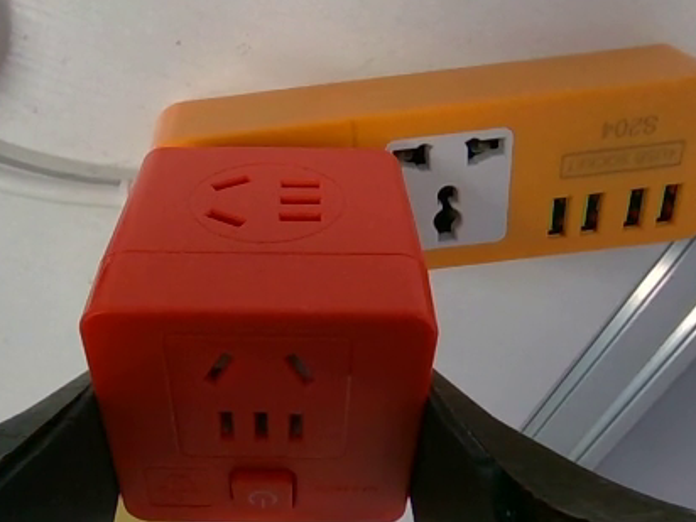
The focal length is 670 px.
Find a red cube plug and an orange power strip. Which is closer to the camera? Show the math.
Red cube plug: pixel (259, 326), depth ≈ 10.7 cm
Orange power strip: pixel (580, 141), depth ≈ 17.3 cm
Comparison: 10.7 < 17.3
Answer: red cube plug
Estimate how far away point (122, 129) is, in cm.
19.8
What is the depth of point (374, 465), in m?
0.126
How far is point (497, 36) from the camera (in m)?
0.189
